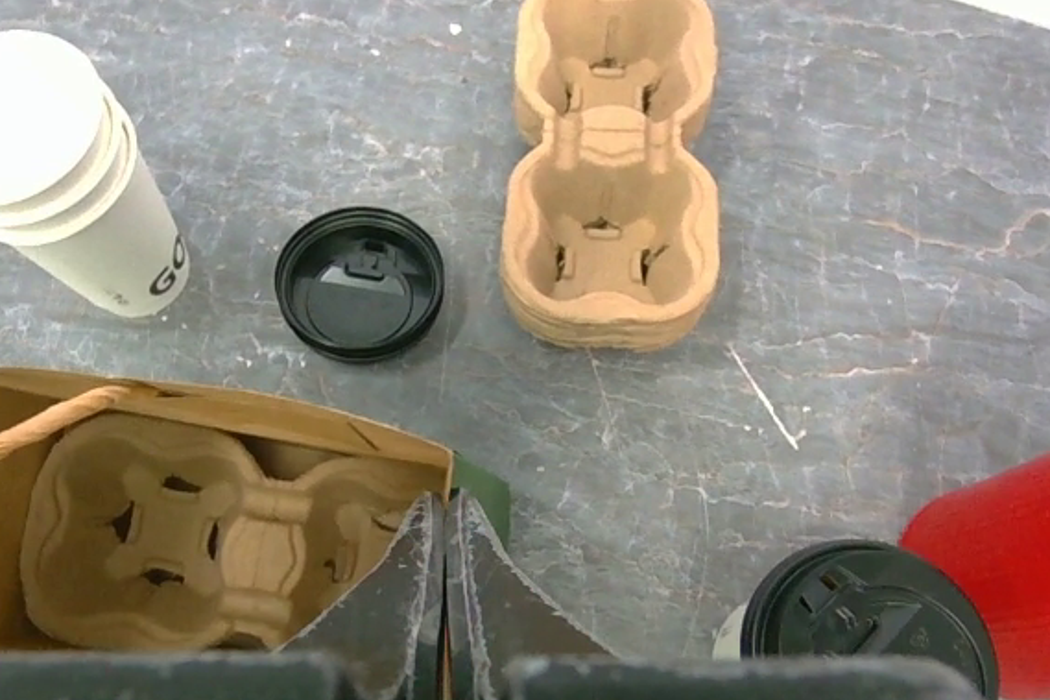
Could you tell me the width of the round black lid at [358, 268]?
9.2 centimeters.
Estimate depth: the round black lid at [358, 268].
45.1 centimeters.
